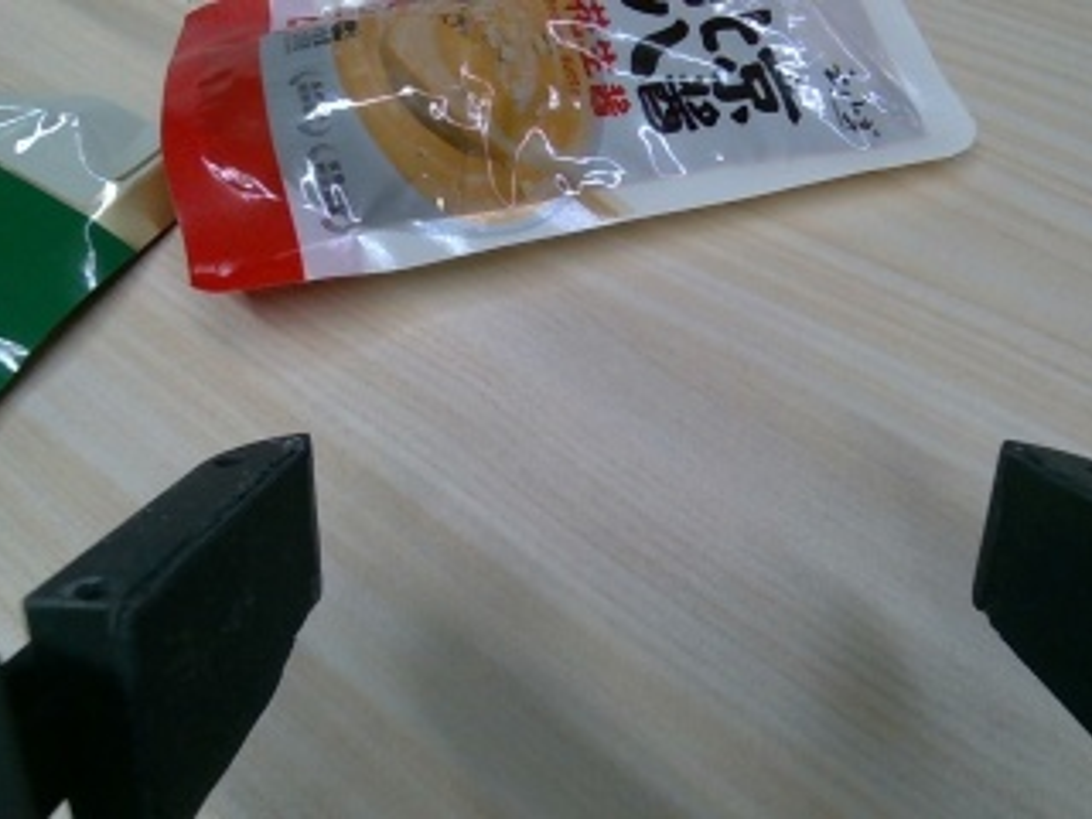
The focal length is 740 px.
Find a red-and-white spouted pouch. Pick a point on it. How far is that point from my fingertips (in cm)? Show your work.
Where the fingertips would meet: at (631, 452), depth ~ 11.2 cm
Red-and-white spouted pouch: at (400, 134), depth ~ 14.3 cm
Ahead = object depth - fingertip depth = 14.3 - 11.2 = 3.1 cm
Right of the fingertips ~ -4.2 cm
Down from the fingertips ~ -6.0 cm
Total distance = sqrt(ahead**2 + right**2 + down**2) = sqrt(3.1**2 + (-4.2)**2 + (-6.0)**2) = 8.0 cm
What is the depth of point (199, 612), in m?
0.062
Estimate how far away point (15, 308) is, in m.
0.137
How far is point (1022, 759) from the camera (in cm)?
10.4
